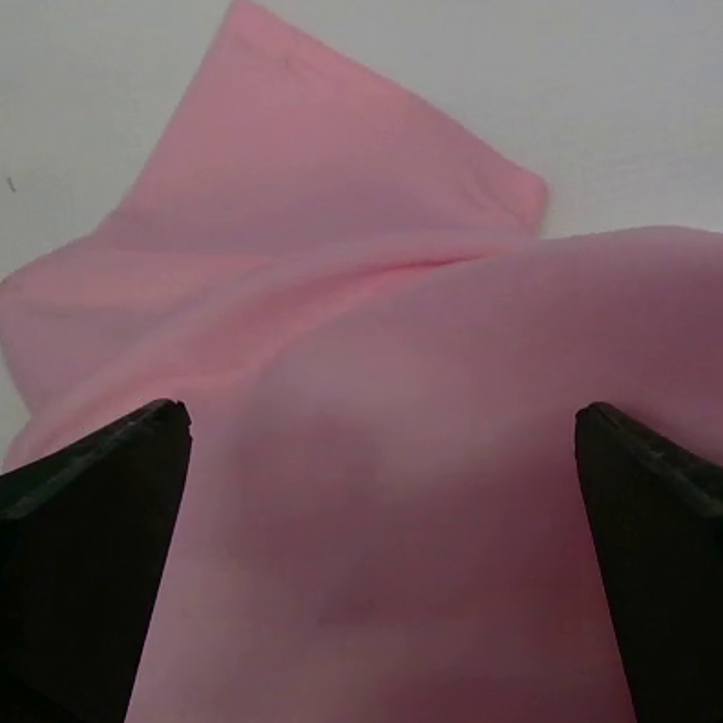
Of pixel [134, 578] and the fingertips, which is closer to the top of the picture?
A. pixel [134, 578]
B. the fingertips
B.
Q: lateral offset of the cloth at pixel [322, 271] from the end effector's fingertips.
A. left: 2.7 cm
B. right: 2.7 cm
A.
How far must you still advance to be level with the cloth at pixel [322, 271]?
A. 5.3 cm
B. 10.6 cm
B.
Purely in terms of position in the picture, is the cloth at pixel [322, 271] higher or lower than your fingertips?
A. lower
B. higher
B.
